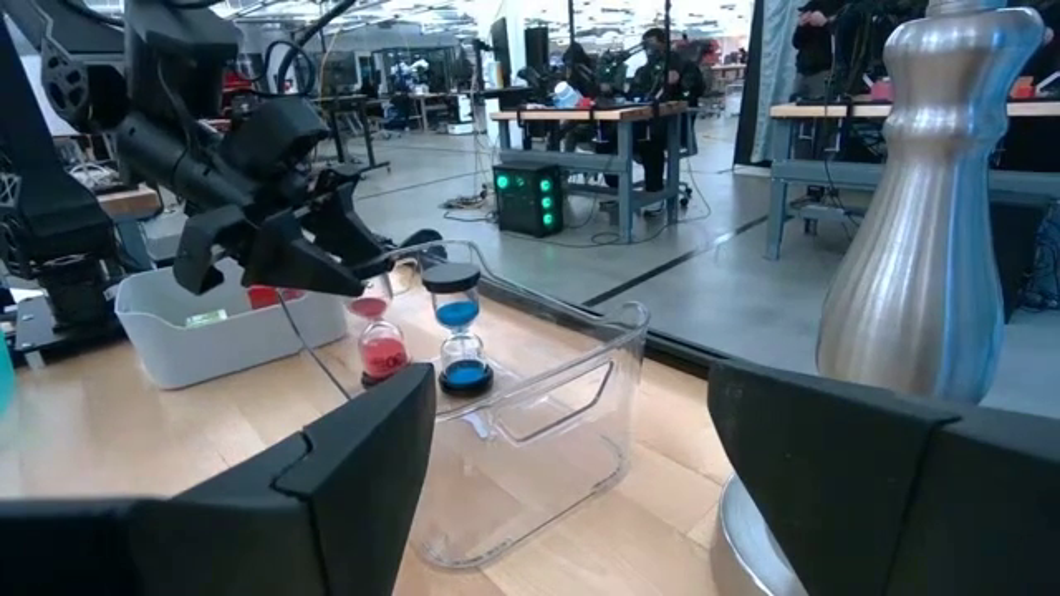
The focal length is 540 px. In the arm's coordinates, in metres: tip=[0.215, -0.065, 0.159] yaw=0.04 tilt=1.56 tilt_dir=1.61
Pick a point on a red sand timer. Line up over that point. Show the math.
Red sand timer: at (381, 336)
Where the gripper would land: below the image
Error right in the image ~ -0.140 m
Error up in the image ~ 0.298 m
Image right, in the arm's axes = (cos(yaw), sin(yaw)) = (cos(0.04), sin(0.04)) = (0.999, 0.040)
Image up, in the arm's axes = (-sin(yaw), cos(yaw)) = (-0.040, 0.999)
Move = error right * image right + error up * image up = -0.140 * (0.999, 0.040) + 0.298 * (-0.040, 0.999) = (-0.152, 0.292) m
Target = tip + move = (0.215, -0.065) + (-0.152, 0.292) = (0.063, 0.227) m
Distance to move = sqrt((-0.152)**2 + 0.292**2) = 0.329 m
Lined up to begin with (within 0.02 m)? 0.329 >= 0.02, so no
